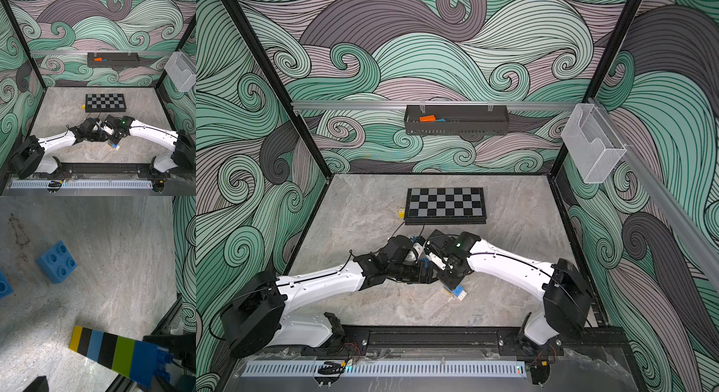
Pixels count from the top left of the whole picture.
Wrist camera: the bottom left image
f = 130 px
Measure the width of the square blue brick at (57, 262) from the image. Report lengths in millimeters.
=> 36 millimeters
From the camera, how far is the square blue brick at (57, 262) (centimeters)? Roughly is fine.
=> 14 centimeters
